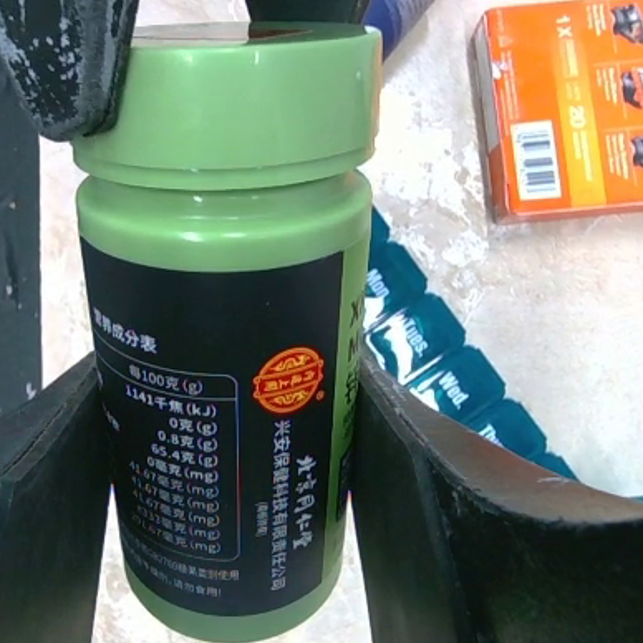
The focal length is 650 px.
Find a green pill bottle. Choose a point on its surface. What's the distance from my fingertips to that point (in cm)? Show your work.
Where the fingertips would meet: pixel (232, 367), depth ≈ 14.9 cm
Green pill bottle: pixel (227, 203), depth ≈ 8.9 cm
Ahead = object depth − fingertip depth = 8.9 − 14.9 = -6.0 cm
Right of the fingertips ≈ 0.0 cm
Down from the fingertips ≈ -2.9 cm
Total distance = √(ahead² + right² + down²) = √((-6.0)² + 0.0² + (-2.9)²) = 6.7 cm
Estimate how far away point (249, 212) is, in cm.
8.9
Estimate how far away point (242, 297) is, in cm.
9.3
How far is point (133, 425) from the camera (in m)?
0.110
